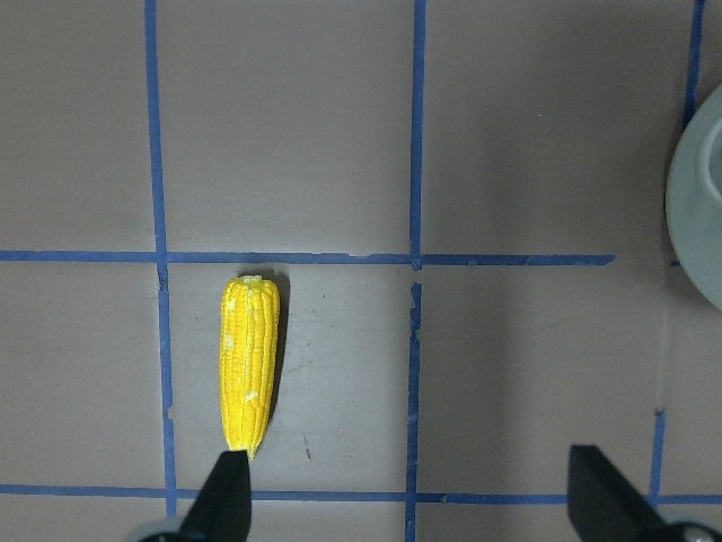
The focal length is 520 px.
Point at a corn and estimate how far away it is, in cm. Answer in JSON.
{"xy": [252, 302], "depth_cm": 45.0}
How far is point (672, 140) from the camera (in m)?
0.470
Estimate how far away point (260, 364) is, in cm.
46.2
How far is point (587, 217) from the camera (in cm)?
48.0
